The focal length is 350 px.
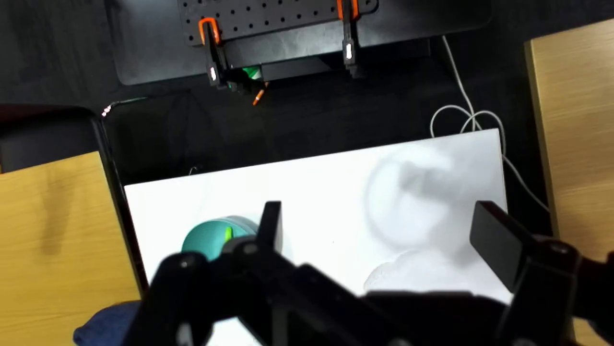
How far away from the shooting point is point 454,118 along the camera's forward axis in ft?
4.720

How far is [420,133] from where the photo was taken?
1.474m

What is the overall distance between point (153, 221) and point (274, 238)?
0.712 meters

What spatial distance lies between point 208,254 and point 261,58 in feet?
1.400

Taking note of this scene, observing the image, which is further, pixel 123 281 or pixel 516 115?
pixel 516 115

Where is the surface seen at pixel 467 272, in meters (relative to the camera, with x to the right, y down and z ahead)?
(0.294, 0.183, 0.659)

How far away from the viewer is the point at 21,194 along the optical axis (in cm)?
79.6

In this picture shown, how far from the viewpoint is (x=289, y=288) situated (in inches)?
3.53

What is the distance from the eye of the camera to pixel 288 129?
5.167 feet

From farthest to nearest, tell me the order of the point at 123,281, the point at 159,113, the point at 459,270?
1. the point at 159,113
2. the point at 123,281
3. the point at 459,270

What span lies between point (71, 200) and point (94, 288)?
0.207 metres

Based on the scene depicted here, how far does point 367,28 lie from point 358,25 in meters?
0.015

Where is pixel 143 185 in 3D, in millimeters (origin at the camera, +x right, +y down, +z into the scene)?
(-355, 23, 746)

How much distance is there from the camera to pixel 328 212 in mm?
689

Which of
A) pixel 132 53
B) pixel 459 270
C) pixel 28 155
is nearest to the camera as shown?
pixel 132 53

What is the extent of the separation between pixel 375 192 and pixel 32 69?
198.8cm

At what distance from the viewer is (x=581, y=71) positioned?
556mm

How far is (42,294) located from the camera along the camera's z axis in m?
0.834

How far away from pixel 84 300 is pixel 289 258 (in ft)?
1.664

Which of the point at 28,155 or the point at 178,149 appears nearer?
the point at 28,155

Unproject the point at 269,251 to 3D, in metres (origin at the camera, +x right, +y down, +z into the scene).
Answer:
(-0.013, 0.025, 0.115)

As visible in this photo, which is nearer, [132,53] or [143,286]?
[132,53]

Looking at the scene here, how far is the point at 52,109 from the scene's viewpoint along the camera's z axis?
1026 millimetres
